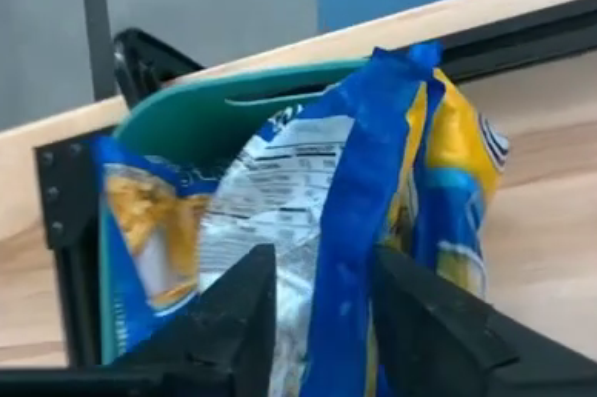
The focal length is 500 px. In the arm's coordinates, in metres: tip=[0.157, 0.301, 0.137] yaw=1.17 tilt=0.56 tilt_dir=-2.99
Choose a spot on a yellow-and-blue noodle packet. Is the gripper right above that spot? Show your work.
Yellow-and-blue noodle packet: at (436, 182)
Where the gripper would land: (326, 265)
Error right in the image ~ 0.024 m
Error up in the image ~ 0.021 m
Image right, in the arm's axes = (cos(yaw), sin(yaw)) = (cos(1.17), sin(1.17)) = (0.390, 0.921)
Image up, in the arm's axes = (-sin(yaw), cos(yaw)) = (-0.921, 0.390)
Move = error right * image right + error up * image up = 0.024 * (0.390, 0.921) + 0.021 * (-0.921, 0.390) = (-0.010, 0.030) m
Goal = tip + move = (0.157, 0.301) + (-0.010, 0.030) = (0.147, 0.331) m
Length of the move = sqrt((-0.010)**2 + 0.030**2) = 0.032 m
Lined up (within 0.02 m)? 0.032 >= 0.02, so no
